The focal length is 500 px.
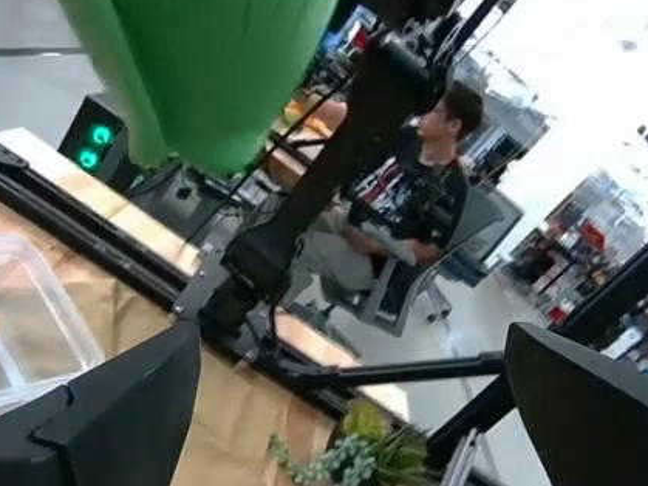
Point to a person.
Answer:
[416,172]

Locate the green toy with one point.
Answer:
(209, 56)

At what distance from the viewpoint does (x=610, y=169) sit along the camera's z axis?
4.430m

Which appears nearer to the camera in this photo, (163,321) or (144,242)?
(163,321)

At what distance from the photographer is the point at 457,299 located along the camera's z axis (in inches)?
168.95

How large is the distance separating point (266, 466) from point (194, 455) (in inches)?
3.68

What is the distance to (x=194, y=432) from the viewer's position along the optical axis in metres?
0.509

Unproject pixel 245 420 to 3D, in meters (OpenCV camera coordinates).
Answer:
(-0.091, 0.206, 0.573)

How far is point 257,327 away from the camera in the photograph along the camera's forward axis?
681 mm

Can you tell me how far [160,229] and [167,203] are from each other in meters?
1.673

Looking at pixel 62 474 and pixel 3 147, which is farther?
pixel 3 147

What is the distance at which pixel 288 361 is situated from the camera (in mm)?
685

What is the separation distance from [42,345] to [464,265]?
4.030 m

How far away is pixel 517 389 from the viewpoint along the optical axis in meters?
0.101

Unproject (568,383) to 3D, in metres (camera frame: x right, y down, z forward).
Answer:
(0.042, 0.024, 0.085)

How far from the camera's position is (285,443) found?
58.1 centimetres

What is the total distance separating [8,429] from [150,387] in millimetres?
22

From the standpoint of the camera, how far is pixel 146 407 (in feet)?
0.252
